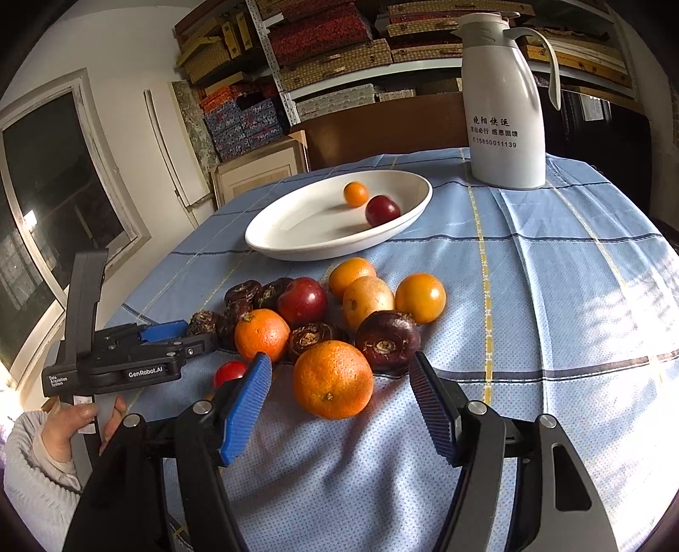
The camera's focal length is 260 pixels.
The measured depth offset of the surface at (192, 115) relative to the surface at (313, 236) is 0.813 m.
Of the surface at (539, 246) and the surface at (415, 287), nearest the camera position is the surface at (415, 287).
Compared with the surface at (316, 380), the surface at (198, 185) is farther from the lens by 1.197 m.
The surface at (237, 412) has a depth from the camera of 0.077 m.
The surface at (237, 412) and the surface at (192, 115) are 1.783 m apart.
